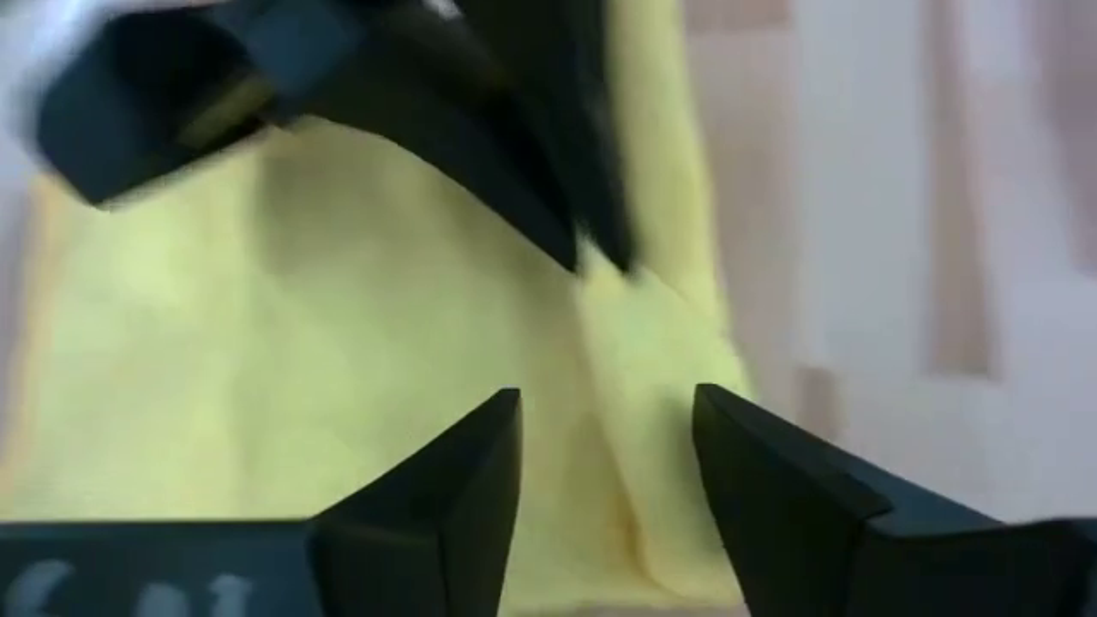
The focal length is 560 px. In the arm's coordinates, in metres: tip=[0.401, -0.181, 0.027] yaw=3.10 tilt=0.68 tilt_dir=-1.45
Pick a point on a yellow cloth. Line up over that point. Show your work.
Yellow cloth: at (287, 314)
Spot straight below the gripper: (609, 424)
Offset right in the image ≈ -0.093 m
Offset up in the image ≈ 0.034 m
Image right, in the arm's axes = (cos(yaw), sin(yaw)) = (cos(3.10), sin(3.10)) = (-0.999, 0.042)
Image up, in the arm's axes = (-sin(yaw), cos(yaw)) = (-0.042, -0.999)
Move = offset right * image right + offset up * image up = -0.093 * (-0.999, 0.042) + 0.034 * (-0.042, -0.999) = (0.091, -0.038) m
Goal = tip + move = (0.401, -0.181) + (0.091, -0.038) = (0.492, -0.219) m
Distance to move = sqrt(0.091^2 + (-0.038)^2) = 0.099 m
Lined up before moving (within 0.02 m)? 0.099 >= 0.02, so no
